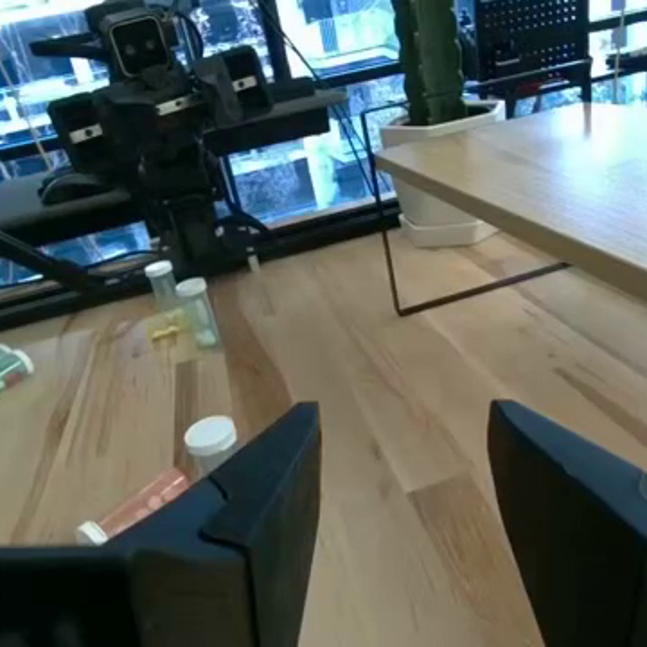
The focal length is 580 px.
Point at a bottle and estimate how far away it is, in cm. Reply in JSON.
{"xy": [193, 288], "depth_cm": 52.9}
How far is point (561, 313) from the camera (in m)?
0.479
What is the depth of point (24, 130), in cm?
315.8
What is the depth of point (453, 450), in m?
0.352
